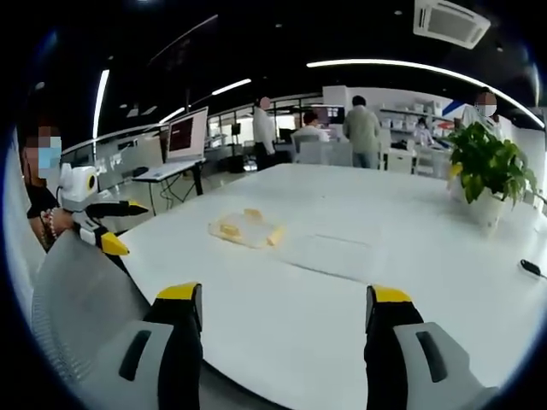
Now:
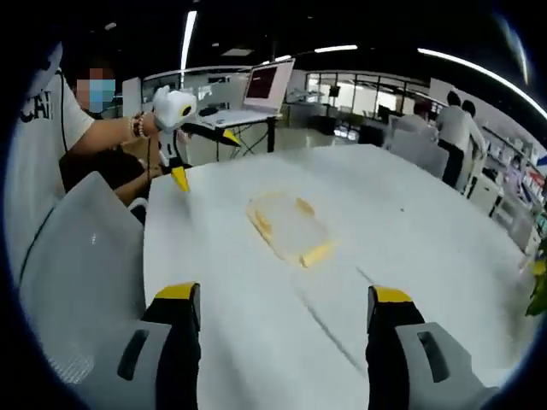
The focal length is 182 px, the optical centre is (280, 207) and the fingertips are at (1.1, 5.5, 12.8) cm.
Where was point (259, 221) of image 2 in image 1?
[225, 232]
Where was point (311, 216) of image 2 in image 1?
[259, 220]
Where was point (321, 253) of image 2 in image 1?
[279, 234]
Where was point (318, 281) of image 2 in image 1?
[287, 249]
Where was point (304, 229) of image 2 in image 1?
[259, 227]
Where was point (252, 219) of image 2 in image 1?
[217, 234]
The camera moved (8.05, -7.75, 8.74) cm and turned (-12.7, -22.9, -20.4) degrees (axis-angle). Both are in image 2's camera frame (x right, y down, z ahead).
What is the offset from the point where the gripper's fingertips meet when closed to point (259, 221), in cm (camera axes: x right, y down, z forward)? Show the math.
Match in image 1: (225, 232)
Lens distortion: small
Without the rotation = (225, 232) rotated by (12.7, 22.9, 20.4) degrees = (300, 184)
Parallax in x = 300 − 259 = 41 px
Pixels from centre = 300 − 280 = 20 px
Depth = (focal length × move right − pixels from centre × move ahead) / parallax = (182 × 8.05 − 20 × 8.74) / 41 = (1465.1 − 174.8) / 41 = 1290.3 / 41 = 31.5 cm
Right of the camera = (x − centre x) × depth / focal length = (259 − 280) × 31.5 / 182 = -3.6 cm
Down from the camera = (y − centre y) × depth / focal length = (221 − 207) × 31.5 / 182 = 2.4 cm
Offset = (right, down, depth) − fingertips = (-3.6, 2.4, 31.5) − (1.1, 5.5, 12.8) = (-4.7, -3.1, 18.7) cm
Between the fingers? no
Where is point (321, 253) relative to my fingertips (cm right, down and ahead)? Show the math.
Match in image 1: (279, 234)
Lens distortion: small
Without the rotation = (279, 234) rotated by (12.7, 22.9, 20.4) degrees = (351, 206)
Parallax in y = 206 − 253 = -47 px
Pixels from centre = 206 − 207 = -1 px
Depth = (focal length × move down − pixels from centre × move ahead) / parallax = (182 × (-7.75) − (-1) × 8.74) / (-47) = (-1410.5 − (-8.74)) / (-47) = -1401.76 / (-47) = 29.8 cm
Right of the camera ≈ 7.1 cm
Down from the camera ≈ 7.7 cm
Offset = (right, down, depth) − fingertips = (7.1, 7.7, 29.8) − (1.1, 5.5, 12.8) = (6.0, 2.2, 17.0) cm
Between the fingers? no
